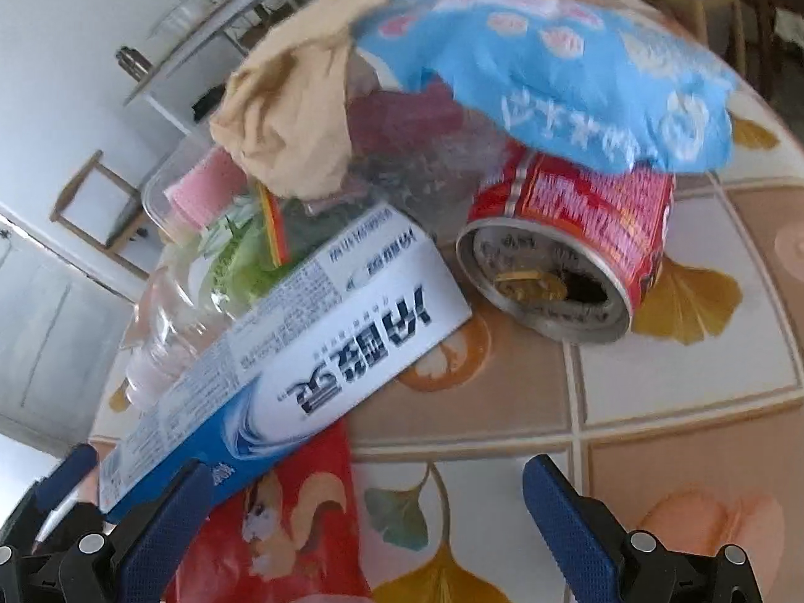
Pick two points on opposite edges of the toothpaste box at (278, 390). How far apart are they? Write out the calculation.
Real size: about 5.5 cm
Edge pixels: (230, 328), (312, 434)
Apparent size = sqrt((312 - 230)^2 + (434 - 328)^2) = 134 px
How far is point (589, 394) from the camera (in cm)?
11.3
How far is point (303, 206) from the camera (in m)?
0.149
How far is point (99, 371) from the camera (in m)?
1.547
